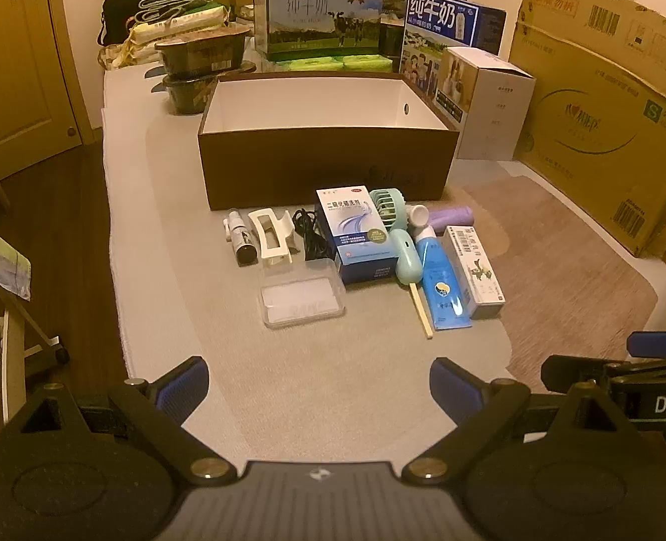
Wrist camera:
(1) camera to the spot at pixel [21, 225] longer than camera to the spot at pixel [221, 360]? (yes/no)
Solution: Yes.
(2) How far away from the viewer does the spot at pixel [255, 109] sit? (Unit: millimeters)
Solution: Around 628mm.
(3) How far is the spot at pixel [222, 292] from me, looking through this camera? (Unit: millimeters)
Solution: Around 401mm.
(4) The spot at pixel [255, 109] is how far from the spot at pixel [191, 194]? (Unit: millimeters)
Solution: Around 224mm.
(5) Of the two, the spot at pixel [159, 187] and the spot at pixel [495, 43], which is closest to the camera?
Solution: The spot at pixel [159, 187].
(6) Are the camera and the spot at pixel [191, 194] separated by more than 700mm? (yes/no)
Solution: No.
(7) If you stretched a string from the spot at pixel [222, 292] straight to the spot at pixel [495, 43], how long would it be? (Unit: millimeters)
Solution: Around 724mm.
